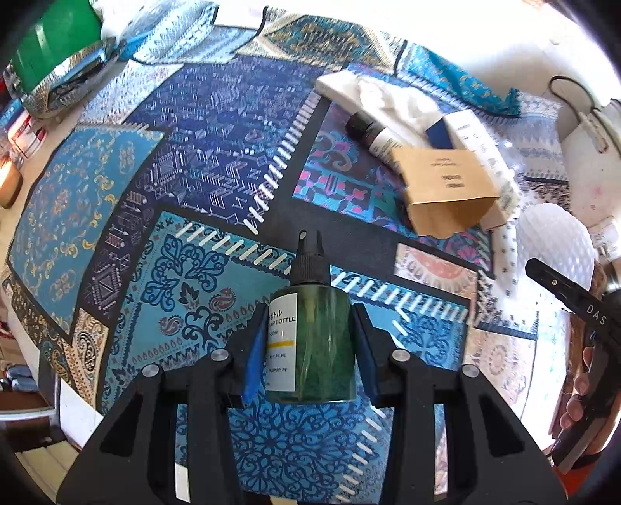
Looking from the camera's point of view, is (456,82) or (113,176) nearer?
(113,176)

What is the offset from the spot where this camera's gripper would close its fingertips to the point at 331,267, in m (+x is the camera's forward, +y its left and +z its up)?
(0.030, -0.014, 0.025)

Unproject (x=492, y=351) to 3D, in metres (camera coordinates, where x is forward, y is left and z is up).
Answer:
(0.157, -0.167, -0.091)

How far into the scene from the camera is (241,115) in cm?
19.7

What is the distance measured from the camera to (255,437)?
0.381 ft

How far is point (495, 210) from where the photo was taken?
0.564 ft

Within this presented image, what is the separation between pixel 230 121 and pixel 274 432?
0.836ft

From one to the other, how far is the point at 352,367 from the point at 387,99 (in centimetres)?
23.4

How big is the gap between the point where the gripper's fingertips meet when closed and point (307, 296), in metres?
0.033

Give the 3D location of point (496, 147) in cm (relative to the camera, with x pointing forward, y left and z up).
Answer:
(27.1, -30.3, 17.0)

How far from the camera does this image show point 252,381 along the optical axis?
0.238 feet

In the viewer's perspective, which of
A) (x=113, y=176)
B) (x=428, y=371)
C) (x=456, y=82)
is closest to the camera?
(x=428, y=371)

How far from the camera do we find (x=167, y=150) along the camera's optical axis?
17.3 cm

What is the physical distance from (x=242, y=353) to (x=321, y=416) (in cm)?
9.0

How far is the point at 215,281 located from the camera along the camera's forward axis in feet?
0.477

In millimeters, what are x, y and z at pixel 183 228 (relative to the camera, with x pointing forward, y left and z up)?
(153, 91, 17)

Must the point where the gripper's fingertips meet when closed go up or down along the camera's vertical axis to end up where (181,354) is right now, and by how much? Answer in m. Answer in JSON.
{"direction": "down", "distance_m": 0.030}

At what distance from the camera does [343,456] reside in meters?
0.118

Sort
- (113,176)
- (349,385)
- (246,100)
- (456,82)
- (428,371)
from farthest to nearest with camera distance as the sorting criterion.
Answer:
(456,82)
(246,100)
(113,176)
(349,385)
(428,371)

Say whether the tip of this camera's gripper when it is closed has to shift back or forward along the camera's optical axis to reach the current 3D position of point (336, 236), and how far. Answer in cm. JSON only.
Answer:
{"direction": "forward", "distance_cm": 3.8}

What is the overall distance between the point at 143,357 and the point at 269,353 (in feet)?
0.328

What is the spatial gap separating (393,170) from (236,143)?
0.142m

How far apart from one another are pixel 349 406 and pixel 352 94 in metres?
0.276

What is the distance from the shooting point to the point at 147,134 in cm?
17.6

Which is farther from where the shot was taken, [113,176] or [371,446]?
[113,176]

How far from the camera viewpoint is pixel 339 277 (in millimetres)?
159

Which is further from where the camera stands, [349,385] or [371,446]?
[371,446]
